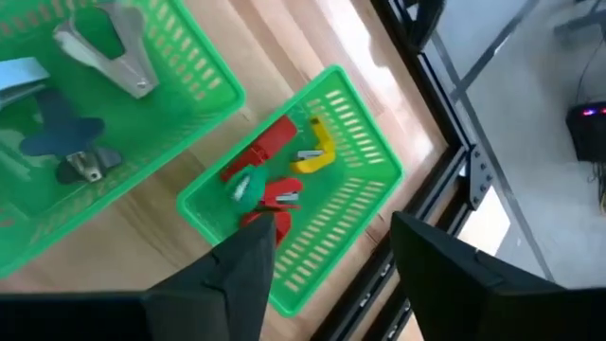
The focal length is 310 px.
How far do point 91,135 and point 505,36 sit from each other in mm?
2665

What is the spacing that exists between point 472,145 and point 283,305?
12.59 inches

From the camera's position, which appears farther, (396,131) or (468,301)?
(396,131)

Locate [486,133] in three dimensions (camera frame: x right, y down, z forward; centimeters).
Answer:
(116.6, -24.7, 201.2)

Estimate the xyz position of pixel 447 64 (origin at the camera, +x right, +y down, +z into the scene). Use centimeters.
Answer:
(82.3, -63.0, 182.1)

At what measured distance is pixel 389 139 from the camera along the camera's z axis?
13.75 inches

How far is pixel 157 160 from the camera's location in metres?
0.169

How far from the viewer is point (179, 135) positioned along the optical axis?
0.649 ft

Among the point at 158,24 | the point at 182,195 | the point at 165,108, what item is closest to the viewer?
the point at 182,195

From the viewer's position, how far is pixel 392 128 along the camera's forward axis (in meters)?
0.353

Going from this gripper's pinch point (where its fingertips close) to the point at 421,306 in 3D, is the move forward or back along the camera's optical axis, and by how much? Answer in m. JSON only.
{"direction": "back", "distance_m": 0.025}

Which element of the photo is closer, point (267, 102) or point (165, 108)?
point (165, 108)

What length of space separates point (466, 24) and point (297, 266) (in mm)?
2206

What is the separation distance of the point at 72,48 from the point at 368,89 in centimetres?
25.6

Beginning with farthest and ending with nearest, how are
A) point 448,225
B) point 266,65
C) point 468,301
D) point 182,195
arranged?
point 448,225 > point 266,65 > point 182,195 > point 468,301

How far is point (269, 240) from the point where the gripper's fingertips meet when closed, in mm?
29

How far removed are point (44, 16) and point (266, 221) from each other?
193 millimetres

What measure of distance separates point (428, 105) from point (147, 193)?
325 millimetres

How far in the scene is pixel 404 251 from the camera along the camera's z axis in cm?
9.3

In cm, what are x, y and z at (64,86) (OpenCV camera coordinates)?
(-15.4, -5.3, 19.1)

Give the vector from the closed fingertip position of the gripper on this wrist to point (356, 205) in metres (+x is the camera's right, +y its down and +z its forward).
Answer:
(0.031, 0.012, 0.163)

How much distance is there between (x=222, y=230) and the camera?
24.2 cm

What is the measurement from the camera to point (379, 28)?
33.8 cm

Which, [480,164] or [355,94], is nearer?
[355,94]

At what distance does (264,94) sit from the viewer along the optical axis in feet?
0.874

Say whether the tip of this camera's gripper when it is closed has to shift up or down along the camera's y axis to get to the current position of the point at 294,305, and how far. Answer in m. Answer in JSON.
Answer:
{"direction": "down", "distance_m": 0.078}

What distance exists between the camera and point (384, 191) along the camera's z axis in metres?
0.269
